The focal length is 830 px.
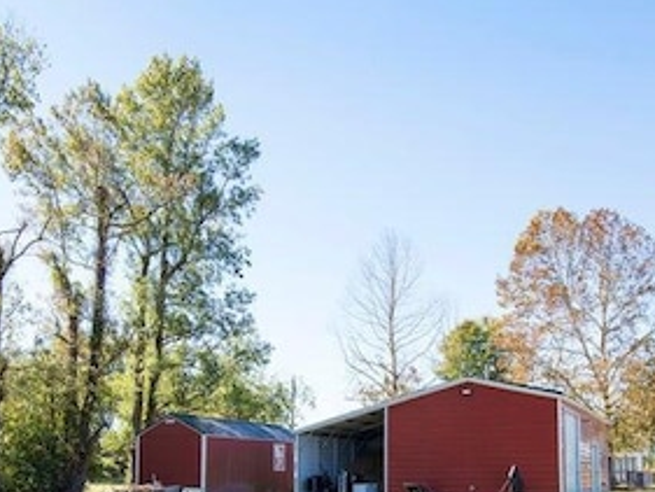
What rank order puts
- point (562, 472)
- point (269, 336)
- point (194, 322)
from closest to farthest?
point (562, 472) → point (194, 322) → point (269, 336)

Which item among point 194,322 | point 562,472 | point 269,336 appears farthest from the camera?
point 269,336

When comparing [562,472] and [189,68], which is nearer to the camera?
[562,472]

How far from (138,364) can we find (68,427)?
3.90 meters

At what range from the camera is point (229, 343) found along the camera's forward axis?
3316 centimetres

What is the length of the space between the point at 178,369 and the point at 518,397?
13283mm

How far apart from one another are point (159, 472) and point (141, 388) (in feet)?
13.5

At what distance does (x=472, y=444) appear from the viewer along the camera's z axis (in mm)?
24394

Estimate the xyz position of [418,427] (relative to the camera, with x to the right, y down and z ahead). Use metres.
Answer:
(2.76, 5.59, 25.11)

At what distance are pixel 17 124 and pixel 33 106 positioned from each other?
180cm

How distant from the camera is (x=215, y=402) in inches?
1592

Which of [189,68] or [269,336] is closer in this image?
[189,68]

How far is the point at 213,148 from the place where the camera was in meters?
31.5

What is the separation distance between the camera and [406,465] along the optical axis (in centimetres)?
2494

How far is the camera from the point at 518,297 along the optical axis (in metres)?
39.6

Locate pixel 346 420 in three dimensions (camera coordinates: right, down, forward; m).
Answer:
(0.58, 5.64, 26.24)

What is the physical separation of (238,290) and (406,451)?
10.1 meters

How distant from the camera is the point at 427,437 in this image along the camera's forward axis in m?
24.9

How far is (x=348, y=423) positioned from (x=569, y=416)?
22.8ft

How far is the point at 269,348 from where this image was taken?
37058mm

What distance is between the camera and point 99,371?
1012 inches

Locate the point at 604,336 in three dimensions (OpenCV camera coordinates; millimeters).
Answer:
(12446, 4205, 38103)
